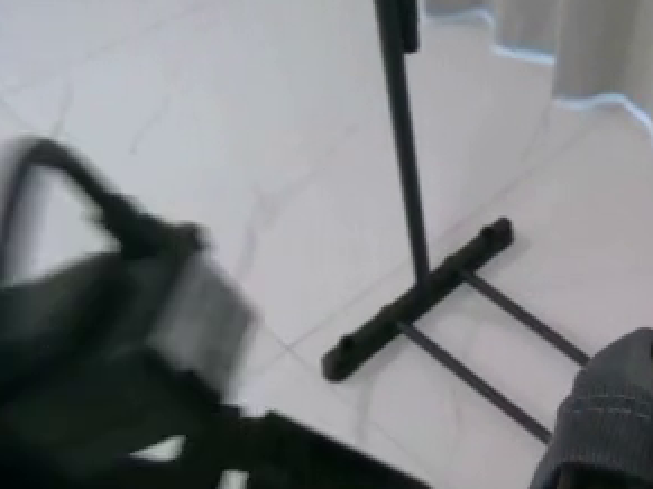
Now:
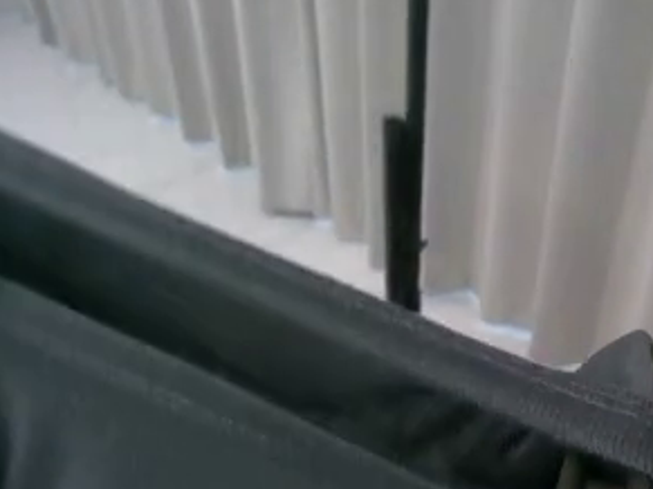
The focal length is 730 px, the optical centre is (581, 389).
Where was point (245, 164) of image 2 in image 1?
out of view
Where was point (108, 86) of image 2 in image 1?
out of view
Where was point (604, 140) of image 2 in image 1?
out of view
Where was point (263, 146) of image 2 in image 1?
out of view
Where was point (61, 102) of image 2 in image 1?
out of view
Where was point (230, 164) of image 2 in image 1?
out of view
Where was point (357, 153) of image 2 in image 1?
out of view
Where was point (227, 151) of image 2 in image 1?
out of view
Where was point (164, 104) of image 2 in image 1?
out of view
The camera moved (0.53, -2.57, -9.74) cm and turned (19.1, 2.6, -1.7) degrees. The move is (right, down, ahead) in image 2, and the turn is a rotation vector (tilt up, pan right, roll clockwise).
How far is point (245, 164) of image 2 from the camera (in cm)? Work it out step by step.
Match in image 1: out of view, so can't triangulate
Depth by eye ≈ 214.3 cm
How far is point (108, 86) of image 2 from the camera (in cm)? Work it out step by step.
Match in image 1: out of view, so can't triangulate
Depth by eye ≈ 240.5 cm
